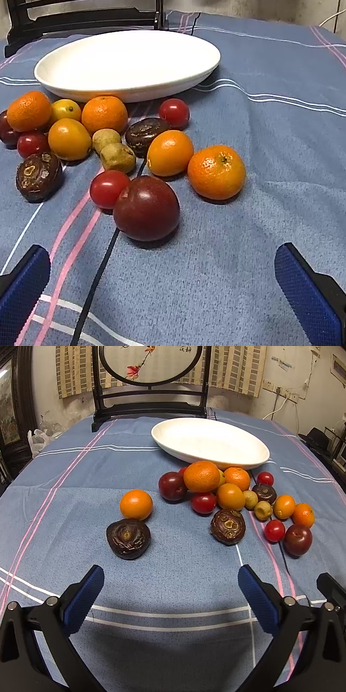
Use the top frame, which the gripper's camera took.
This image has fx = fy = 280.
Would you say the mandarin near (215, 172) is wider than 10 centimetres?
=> no
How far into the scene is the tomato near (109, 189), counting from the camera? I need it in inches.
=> Somewhere near 7.6 inches.
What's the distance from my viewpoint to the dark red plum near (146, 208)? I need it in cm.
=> It's roughly 16.3 centimetres from the lens.
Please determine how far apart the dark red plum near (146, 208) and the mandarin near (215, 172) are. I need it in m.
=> approx 0.060 metres
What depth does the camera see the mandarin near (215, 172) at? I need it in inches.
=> It's 7.7 inches away.
